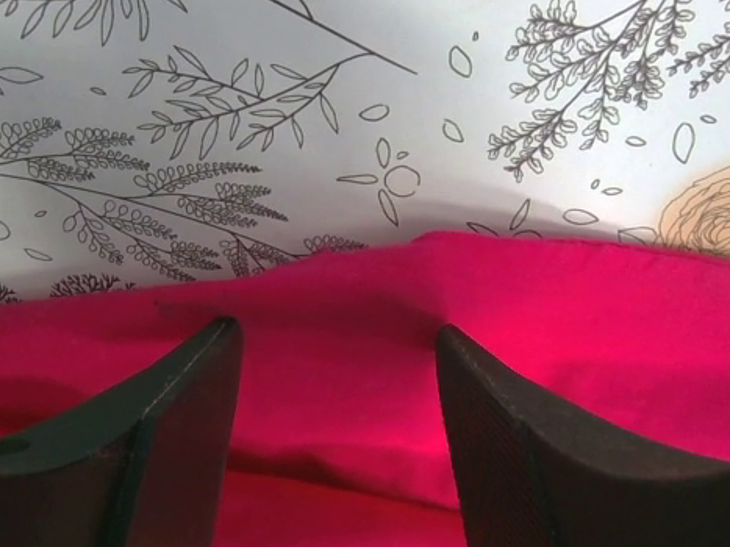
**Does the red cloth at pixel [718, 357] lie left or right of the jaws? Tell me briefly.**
In this image, the red cloth at pixel [718, 357] sits on the gripper's right.

